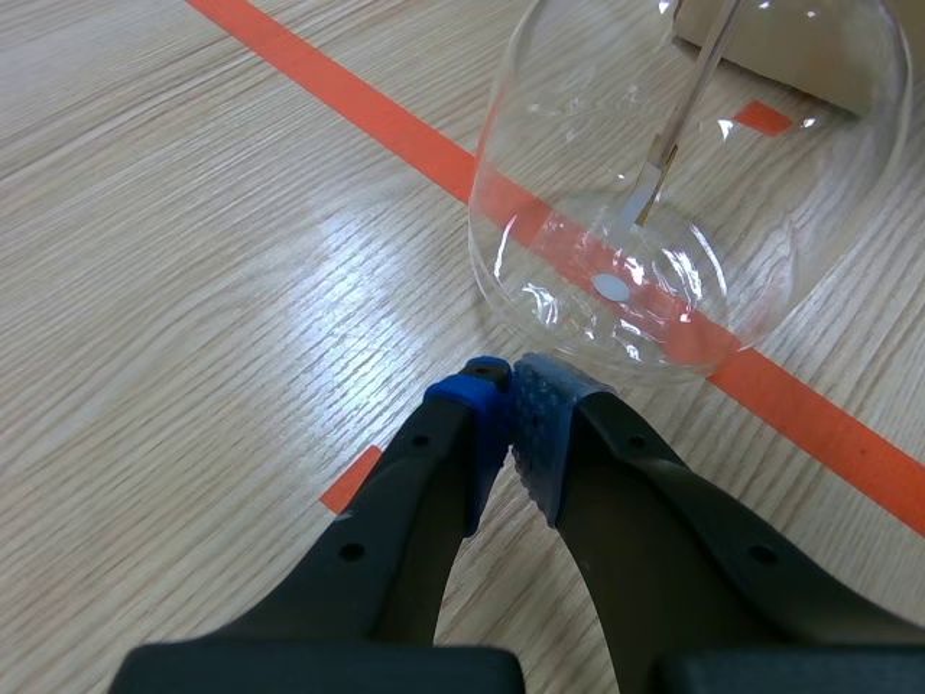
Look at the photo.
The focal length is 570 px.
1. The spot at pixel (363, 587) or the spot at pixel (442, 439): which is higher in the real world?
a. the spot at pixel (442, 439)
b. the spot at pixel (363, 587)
b
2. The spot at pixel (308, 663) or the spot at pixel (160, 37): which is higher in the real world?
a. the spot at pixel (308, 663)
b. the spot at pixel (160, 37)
a
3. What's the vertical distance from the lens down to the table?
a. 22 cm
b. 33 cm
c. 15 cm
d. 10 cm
c
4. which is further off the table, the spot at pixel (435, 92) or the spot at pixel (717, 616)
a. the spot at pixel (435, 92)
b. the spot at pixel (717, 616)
b
